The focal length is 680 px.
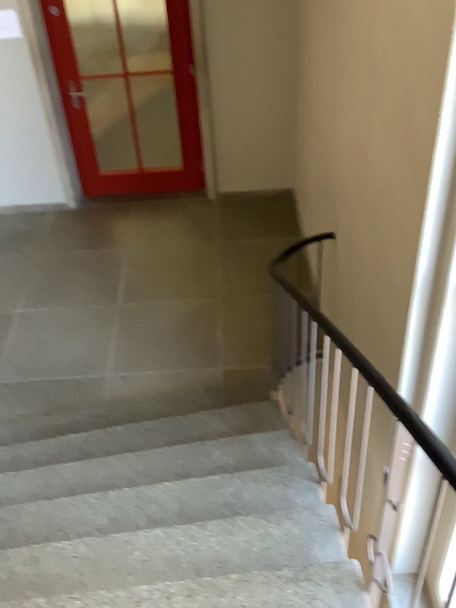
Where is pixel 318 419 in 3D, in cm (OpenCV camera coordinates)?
(38, 49, 294)

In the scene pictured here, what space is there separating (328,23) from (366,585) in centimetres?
275

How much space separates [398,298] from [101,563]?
4.86 ft

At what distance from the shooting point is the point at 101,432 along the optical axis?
3851 millimetres

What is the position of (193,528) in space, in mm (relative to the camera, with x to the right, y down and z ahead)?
(-139, 908, 2823)

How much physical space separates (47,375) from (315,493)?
2.18 m

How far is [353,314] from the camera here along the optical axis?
3.41m

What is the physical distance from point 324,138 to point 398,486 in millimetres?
2114

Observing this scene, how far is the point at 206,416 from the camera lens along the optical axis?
3872 mm

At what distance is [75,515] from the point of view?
2.98 m

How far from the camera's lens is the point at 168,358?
177 inches

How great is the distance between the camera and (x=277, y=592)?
2.37 meters

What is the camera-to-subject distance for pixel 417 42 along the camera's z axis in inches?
78.3

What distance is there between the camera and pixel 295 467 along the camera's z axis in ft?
10.4

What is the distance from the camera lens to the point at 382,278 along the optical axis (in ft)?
8.70

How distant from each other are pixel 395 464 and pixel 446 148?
133cm

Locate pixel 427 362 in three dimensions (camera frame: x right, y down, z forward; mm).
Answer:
(696, 202, 2420)

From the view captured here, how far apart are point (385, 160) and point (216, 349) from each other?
2.33m
